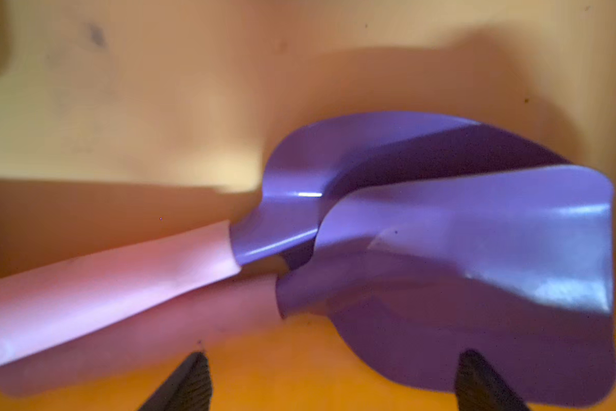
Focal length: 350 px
Camera frame vertical offset sign from the gripper axis for the shovel located at x=453, y=265: Up
fingertip approach distance the shovel located at x=453, y=265: 0.020 meters
the shovel located at x=453, y=265 L/R of the gripper: Right
